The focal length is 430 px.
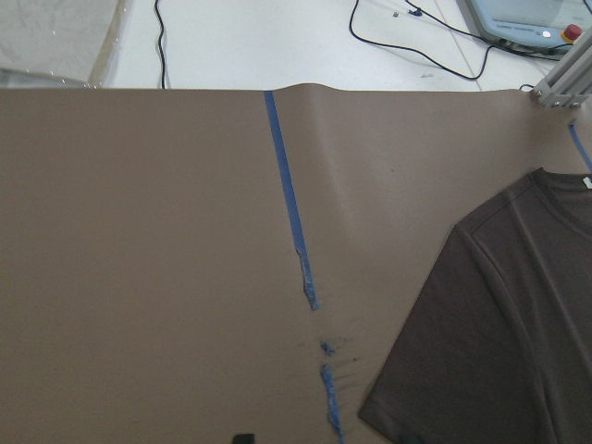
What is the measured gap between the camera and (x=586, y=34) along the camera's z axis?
0.504 m

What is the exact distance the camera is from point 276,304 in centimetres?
36.9

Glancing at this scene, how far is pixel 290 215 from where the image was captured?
0.413 m

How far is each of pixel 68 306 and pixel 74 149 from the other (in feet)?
0.495

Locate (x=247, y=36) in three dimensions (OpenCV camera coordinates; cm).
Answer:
(-7.7, -29.5, 67.4)

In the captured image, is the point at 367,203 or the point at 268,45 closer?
the point at 367,203

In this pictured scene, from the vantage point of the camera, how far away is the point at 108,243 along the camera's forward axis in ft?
1.191

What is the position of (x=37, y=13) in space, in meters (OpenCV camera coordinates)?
(-0.357, -0.291, 0.589)

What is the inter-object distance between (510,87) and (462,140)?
0.335 m

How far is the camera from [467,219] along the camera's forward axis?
1.498ft

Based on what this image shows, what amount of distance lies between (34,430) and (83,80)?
42.5cm

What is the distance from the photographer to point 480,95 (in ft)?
1.828

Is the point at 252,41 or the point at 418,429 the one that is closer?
the point at 418,429

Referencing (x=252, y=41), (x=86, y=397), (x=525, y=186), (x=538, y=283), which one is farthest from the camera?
(x=252, y=41)

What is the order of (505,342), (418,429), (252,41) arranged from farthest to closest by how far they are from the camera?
(252,41) → (505,342) → (418,429)

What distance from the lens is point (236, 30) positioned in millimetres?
675

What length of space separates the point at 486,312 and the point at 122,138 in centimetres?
38.6

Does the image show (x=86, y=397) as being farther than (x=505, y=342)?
No

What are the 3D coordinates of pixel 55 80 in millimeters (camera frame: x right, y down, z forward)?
(-305, -183, 544)

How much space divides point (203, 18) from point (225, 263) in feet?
1.534

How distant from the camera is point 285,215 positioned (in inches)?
16.22

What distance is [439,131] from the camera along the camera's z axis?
0.511 m

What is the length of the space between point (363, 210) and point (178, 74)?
35.0 centimetres
